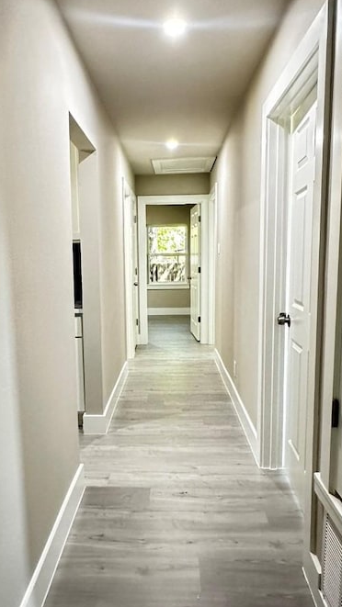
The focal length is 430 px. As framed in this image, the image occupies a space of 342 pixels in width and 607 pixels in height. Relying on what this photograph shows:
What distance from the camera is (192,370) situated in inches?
186

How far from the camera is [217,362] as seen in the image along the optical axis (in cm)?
496

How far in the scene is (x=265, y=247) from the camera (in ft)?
8.03

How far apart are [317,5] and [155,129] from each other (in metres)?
2.48

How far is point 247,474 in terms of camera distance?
248 centimetres

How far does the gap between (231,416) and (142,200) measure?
357 centimetres

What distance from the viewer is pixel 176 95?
10.2ft

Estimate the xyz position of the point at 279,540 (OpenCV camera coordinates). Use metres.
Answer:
(0.47, 1.04, 1.90)

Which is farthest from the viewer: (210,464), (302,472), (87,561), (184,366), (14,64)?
(184,366)

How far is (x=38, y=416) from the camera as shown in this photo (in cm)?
154

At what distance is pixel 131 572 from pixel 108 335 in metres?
1.97

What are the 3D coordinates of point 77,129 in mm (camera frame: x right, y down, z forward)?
(-519, -958, 2374)

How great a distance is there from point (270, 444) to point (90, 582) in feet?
4.17

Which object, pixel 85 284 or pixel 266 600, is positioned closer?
pixel 266 600

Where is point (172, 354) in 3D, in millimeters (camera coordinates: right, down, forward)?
(4, 658, 5481)

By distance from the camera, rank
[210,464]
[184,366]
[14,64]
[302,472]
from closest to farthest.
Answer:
[14,64], [302,472], [210,464], [184,366]

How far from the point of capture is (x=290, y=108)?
2216mm

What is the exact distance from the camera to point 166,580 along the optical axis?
5.41 ft

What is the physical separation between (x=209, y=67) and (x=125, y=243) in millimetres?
2276

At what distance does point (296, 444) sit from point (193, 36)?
7.10 feet

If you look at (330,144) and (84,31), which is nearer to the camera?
(330,144)

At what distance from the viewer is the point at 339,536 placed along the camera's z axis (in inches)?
54.1

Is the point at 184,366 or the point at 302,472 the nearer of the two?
the point at 302,472
